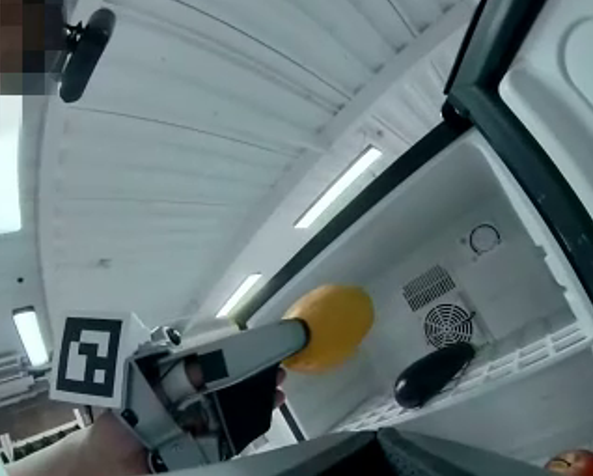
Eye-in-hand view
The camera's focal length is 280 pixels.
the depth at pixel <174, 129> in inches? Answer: 76.4 inches
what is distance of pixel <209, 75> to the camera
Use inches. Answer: 67.8 inches
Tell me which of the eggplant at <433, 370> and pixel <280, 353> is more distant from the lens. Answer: The eggplant at <433, 370>
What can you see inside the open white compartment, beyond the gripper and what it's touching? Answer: An eggplant, a fan grille, a slotted vent, a white rack
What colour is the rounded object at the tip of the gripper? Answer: Yellow-orange
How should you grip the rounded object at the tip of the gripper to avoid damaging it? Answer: Gently, with light, steady pressure
